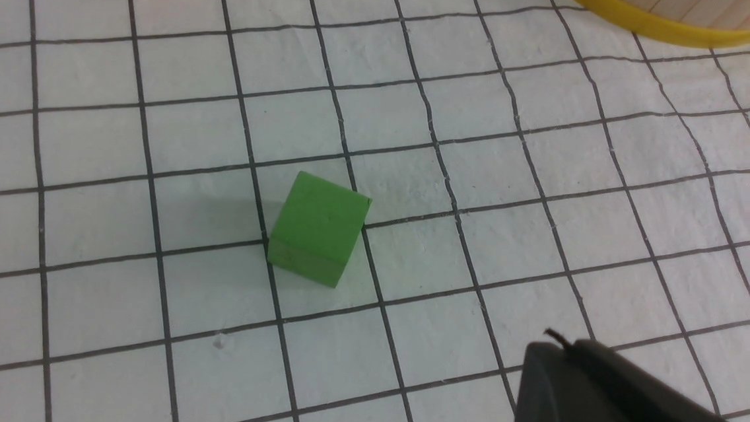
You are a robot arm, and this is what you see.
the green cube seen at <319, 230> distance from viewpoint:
9.9 inches.
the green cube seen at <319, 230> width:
1.4 inches.
